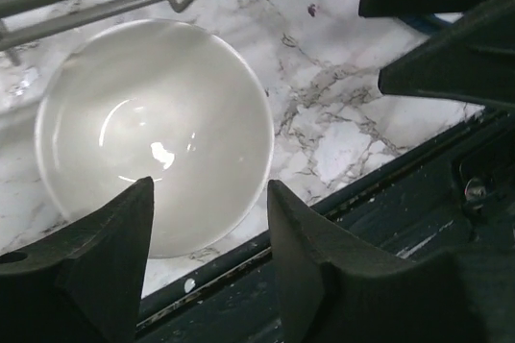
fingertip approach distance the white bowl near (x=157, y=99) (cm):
9.6
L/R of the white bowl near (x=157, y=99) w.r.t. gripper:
left
